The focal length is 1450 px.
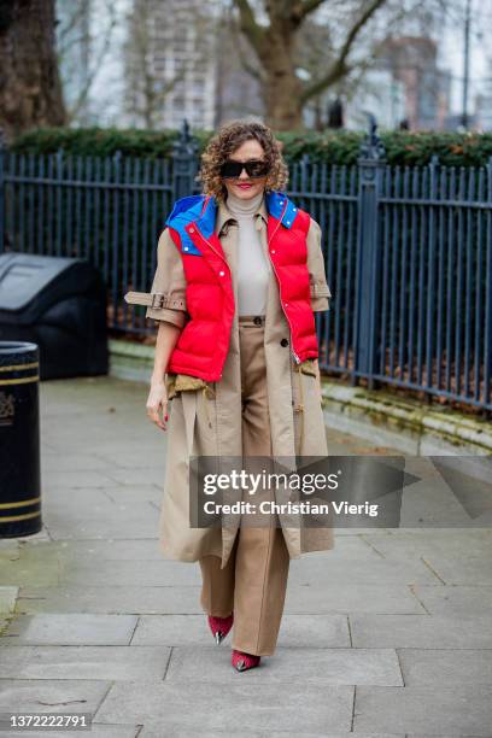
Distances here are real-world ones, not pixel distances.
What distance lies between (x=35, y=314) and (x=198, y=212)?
6.90 meters

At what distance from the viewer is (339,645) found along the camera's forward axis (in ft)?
17.8

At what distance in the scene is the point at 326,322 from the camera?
10.4 metres

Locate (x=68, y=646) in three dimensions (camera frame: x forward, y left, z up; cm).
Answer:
(541, 66, -104)

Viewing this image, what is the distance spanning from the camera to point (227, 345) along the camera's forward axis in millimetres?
4949

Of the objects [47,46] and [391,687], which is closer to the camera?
[391,687]

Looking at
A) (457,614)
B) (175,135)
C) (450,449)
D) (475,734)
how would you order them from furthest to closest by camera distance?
(175,135), (450,449), (457,614), (475,734)

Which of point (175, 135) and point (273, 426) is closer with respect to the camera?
point (273, 426)

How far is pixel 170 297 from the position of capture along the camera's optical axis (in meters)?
5.05

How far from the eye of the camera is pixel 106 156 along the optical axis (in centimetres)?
1333

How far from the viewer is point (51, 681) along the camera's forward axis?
16.4 feet

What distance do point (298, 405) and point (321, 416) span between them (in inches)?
5.6

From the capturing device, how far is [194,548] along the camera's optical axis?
5.06m

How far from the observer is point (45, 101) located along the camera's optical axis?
51.8 ft

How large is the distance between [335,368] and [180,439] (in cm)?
543

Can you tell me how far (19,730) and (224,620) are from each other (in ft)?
3.51

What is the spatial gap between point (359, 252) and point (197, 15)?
36.1m

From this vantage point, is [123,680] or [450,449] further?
[450,449]

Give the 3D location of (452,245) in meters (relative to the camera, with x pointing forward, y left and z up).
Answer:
(9.12, -1.30, 0.78)

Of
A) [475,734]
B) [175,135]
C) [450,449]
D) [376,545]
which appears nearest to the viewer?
[475,734]

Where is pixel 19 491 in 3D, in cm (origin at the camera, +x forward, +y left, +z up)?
(709, 110, -60)

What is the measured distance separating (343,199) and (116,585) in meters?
4.70

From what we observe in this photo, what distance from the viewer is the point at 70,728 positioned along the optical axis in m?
4.51
